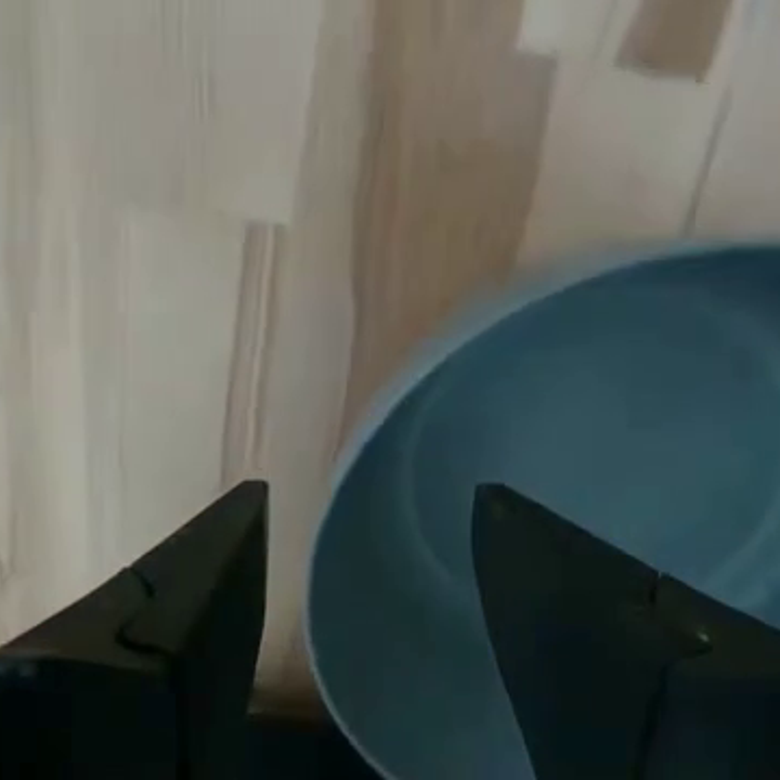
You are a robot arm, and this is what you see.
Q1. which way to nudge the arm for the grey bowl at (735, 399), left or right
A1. Looks like right.

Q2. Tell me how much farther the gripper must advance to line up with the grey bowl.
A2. 0.082 metres along the approach axis.

